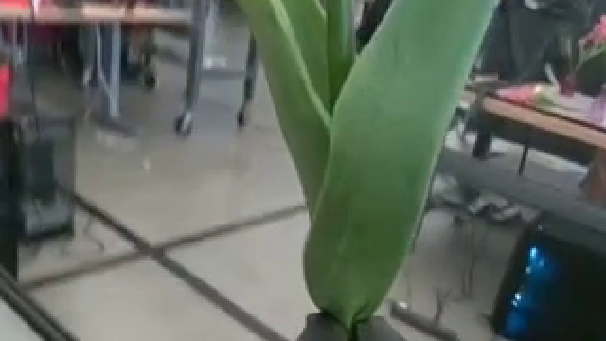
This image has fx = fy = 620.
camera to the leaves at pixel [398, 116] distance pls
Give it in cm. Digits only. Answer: 10
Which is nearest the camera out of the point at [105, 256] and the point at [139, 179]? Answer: point at [105, 256]
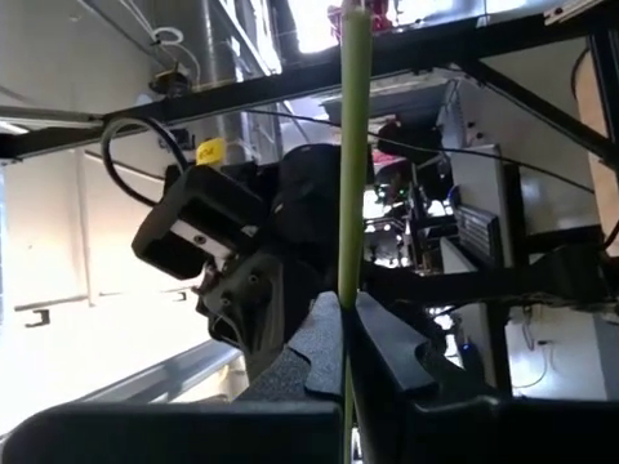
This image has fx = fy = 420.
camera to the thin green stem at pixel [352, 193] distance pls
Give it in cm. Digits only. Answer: 9
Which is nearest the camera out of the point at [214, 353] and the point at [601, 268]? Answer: point at [601, 268]
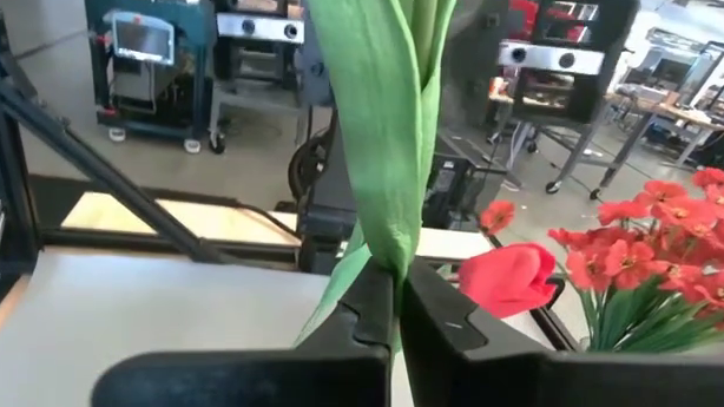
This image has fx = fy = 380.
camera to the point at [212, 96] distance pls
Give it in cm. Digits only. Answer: 233
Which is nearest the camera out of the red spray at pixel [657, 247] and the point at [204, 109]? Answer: red spray at pixel [657, 247]
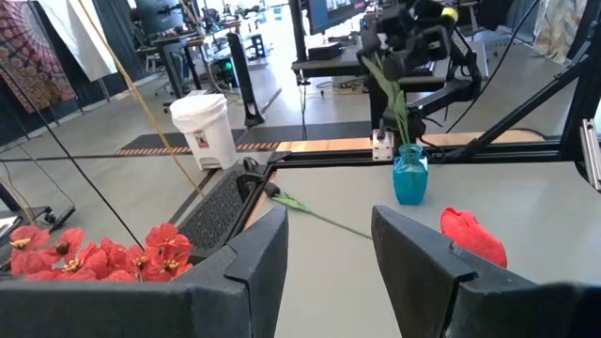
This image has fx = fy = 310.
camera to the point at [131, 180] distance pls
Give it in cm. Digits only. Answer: 271
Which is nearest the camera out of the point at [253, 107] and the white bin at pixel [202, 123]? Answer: white bin at pixel [202, 123]
